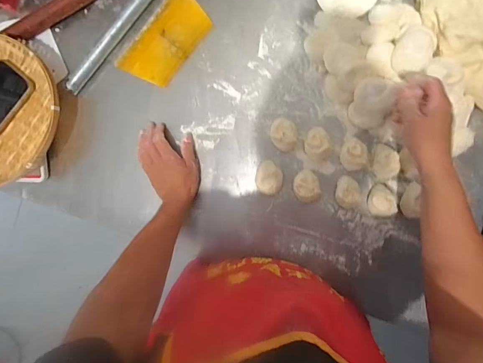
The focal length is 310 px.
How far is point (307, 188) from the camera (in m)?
0.524
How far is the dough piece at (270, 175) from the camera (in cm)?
54.6
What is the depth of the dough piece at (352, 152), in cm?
54.1
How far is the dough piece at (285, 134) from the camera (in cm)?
54.1
